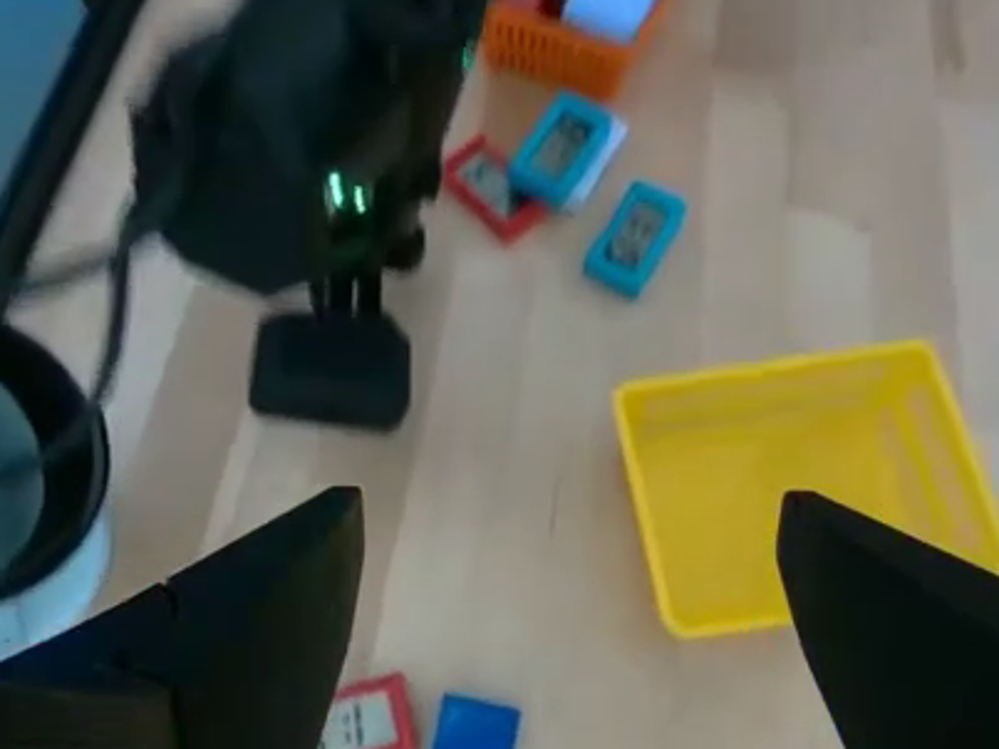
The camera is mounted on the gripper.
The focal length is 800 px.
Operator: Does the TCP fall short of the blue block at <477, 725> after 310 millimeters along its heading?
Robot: no
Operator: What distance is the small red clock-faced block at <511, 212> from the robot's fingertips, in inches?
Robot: About 14.5 inches straight-line.
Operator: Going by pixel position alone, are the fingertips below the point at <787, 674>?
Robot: No.
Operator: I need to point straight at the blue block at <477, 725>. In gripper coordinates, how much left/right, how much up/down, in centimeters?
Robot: Move the gripper 1.8 centimeters left and 20.1 centimeters down.
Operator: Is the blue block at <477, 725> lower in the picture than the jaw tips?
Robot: Yes.
